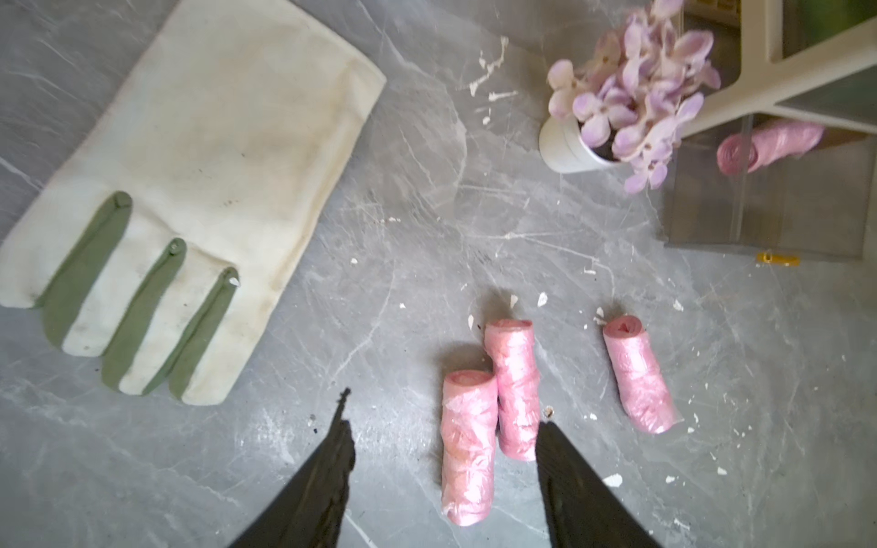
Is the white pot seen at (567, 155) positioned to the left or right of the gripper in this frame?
The white pot seen at (567, 155) is positioned to the gripper's right.
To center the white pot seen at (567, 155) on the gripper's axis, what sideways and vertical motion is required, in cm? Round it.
The alignment correction needed for the white pot seen at (567, 155) in the tool frame is 10 cm right and 5 cm up.
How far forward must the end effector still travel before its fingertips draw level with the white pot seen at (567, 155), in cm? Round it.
To be level with the white pot seen at (567, 155), the gripper must still advance 20 cm.
